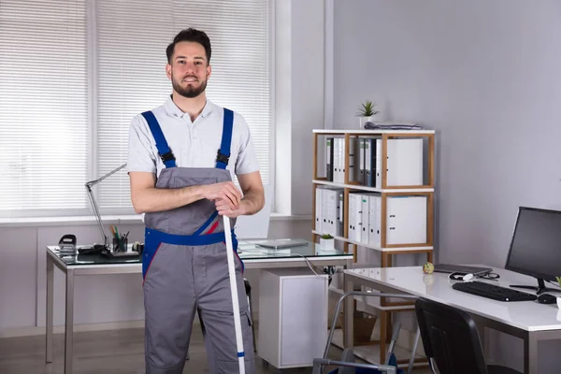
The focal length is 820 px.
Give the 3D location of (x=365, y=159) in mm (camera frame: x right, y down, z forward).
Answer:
(542, -177, 5219)

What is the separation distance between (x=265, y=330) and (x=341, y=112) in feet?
7.18

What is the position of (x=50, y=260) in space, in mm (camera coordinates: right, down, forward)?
(-1387, 443, 4926)

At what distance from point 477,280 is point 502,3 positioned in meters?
1.56

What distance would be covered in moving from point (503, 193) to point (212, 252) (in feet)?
7.26

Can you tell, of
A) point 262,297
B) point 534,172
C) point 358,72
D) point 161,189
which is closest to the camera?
point 161,189

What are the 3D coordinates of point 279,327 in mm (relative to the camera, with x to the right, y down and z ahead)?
(-8, 815, 4723)

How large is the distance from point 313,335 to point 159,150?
2.32 meters

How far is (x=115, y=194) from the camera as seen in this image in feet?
21.2

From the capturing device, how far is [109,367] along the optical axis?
5.09 meters

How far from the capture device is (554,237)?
3574 mm

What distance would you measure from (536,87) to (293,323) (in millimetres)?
1887

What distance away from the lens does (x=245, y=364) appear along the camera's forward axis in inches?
111

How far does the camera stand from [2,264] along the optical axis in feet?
19.3

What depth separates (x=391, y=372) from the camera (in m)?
3.20

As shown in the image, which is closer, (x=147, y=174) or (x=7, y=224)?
(x=147, y=174)

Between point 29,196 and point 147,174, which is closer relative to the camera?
point 147,174

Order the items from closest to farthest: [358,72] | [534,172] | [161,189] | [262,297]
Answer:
[161,189], [534,172], [262,297], [358,72]

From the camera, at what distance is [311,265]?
4738 millimetres

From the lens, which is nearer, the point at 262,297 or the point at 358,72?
the point at 262,297

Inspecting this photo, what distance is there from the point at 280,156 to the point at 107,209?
1.50 m

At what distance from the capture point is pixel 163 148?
2781mm

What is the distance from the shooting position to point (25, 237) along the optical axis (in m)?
5.94
